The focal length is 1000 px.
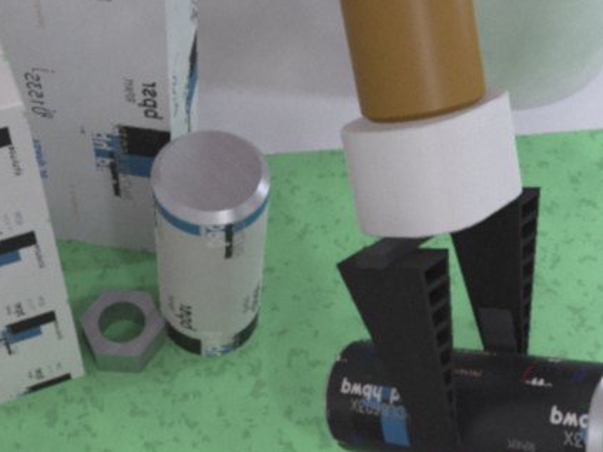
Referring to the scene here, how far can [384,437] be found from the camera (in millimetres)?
430

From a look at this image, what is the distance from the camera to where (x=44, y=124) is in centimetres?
49.1

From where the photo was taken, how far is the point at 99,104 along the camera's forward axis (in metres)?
0.47

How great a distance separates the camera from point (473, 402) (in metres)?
0.40

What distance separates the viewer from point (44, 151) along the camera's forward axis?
50.8cm

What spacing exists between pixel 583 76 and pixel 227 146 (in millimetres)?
305

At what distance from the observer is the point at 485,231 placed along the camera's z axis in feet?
1.41

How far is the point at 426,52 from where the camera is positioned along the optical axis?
1.194 feet

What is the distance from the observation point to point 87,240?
57.2cm

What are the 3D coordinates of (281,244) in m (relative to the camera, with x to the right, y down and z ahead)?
(-0.012, 0.011, 0.587)

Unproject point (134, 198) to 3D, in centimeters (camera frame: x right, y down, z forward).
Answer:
(-8.8, -1.4, 53.3)
